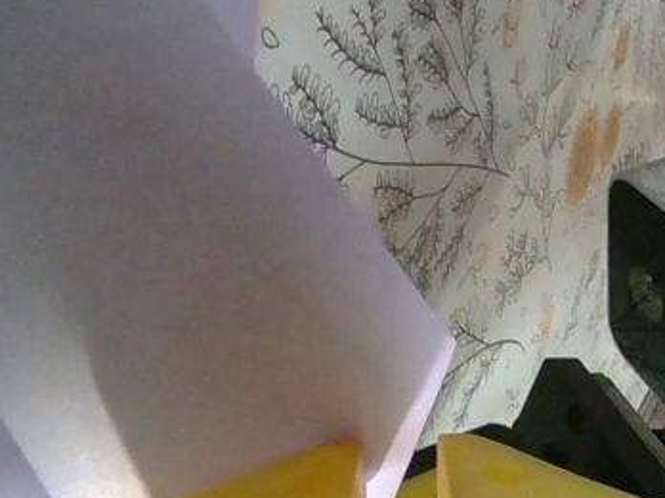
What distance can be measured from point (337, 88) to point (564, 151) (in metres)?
0.153

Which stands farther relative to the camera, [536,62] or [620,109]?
[620,109]

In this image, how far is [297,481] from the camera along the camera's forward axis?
3.16 inches

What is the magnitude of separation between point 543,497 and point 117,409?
2.31 inches

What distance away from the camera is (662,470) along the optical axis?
0.461 ft

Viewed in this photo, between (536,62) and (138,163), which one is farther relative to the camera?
(536,62)

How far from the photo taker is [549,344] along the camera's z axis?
0.308 metres

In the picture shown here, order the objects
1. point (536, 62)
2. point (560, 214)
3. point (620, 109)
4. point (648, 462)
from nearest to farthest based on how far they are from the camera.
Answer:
point (648, 462) < point (536, 62) < point (560, 214) < point (620, 109)

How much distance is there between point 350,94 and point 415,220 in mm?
45

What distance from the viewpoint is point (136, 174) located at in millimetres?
94

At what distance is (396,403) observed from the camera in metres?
0.103

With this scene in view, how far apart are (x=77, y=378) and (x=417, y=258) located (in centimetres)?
9.8

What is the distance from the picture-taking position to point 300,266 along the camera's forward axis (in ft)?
0.329

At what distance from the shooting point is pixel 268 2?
0.375ft

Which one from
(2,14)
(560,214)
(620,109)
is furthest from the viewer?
(620,109)

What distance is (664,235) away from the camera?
4.44 inches

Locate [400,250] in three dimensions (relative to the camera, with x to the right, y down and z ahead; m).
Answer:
(0.016, 0.000, 0.173)

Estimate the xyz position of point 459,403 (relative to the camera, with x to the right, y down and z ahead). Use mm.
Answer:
(40, 48, 232)

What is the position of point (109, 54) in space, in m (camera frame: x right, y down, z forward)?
(-0.026, -0.023, 0.089)

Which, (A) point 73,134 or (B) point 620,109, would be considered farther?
(B) point 620,109

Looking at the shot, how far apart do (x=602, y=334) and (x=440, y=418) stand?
21.8 centimetres

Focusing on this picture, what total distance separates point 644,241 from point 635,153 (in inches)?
10.88

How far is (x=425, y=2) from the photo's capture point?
15.5 cm
